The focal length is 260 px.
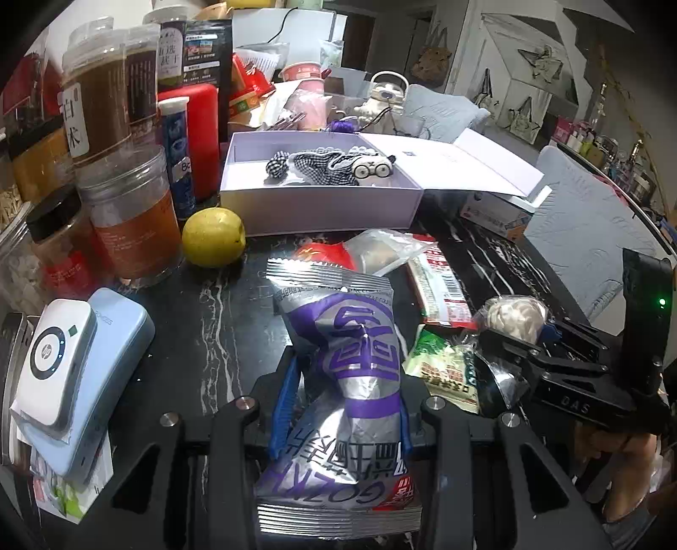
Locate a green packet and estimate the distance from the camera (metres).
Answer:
(444, 364), 0.180 metres

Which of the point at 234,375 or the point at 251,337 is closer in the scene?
the point at 234,375

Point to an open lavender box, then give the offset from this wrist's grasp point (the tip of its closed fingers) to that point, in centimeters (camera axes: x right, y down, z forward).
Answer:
(322, 207), offset (-1.5, -11.6, 13.1)

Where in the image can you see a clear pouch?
(381,250)

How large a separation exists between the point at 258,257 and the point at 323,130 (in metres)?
0.291

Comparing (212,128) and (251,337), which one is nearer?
(251,337)

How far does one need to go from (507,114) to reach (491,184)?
235.7 cm

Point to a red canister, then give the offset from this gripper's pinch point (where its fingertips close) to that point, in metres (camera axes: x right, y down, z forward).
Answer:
(199, 140), offset (-0.163, -0.207, 0.110)

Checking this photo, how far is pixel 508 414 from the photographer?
0.066 meters

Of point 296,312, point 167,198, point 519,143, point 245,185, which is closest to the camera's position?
point 296,312

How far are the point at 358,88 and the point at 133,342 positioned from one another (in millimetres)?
852

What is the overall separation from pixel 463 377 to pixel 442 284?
10.2 cm

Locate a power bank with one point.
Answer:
(85, 368)

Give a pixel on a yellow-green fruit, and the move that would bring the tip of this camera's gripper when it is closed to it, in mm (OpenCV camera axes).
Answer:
(214, 237), offset (-100, -74, 62)

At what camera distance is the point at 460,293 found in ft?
0.793

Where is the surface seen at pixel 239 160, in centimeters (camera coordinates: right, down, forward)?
(-16.6, -21.3, 38.3)

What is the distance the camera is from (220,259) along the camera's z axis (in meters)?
0.204

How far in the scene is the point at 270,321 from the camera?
199mm

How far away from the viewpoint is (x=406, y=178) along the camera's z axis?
0.300 m

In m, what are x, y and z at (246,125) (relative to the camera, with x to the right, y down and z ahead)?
(-0.156, -0.278, 0.367)

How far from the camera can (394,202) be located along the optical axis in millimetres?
280

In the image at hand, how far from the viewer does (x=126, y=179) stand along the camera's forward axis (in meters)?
0.130

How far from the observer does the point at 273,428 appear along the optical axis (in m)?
0.070
